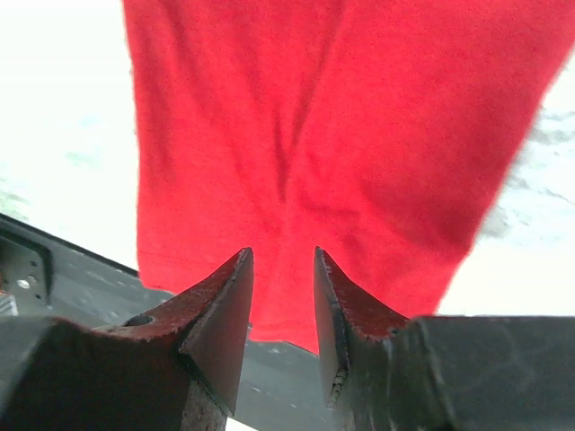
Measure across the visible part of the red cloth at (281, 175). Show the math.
Real size: about 22.9 cm
Endpoints: (140, 175), (503, 175)
Size in pixels = 503 - 140 = 363 px
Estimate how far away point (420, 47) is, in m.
0.168
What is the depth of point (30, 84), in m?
0.256
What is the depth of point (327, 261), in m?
0.126
